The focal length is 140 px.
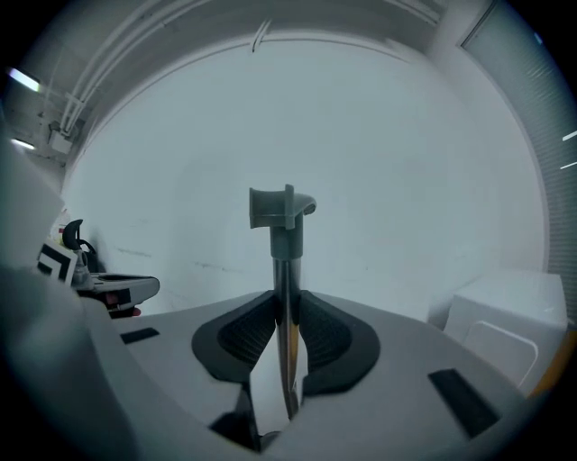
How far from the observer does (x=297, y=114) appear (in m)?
0.300

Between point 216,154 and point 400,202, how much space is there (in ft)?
1.561

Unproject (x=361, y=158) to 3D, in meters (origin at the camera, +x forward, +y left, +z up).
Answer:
(0.286, -0.175, 0.170)

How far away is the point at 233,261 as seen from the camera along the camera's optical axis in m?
0.283

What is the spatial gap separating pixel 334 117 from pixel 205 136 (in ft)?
1.182

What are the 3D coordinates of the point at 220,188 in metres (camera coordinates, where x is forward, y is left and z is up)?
(0.294, 0.162, 0.093)

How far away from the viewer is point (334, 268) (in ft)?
0.900

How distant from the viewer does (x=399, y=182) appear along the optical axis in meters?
0.279

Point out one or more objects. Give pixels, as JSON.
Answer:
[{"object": "dustpan handle", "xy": [285, 239]}]

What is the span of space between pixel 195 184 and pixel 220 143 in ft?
0.411

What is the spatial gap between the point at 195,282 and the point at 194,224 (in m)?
0.142

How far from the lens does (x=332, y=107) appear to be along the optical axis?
0.976ft

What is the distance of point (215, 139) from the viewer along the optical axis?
305 mm

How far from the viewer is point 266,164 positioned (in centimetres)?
29.4

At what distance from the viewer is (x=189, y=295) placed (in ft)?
0.922
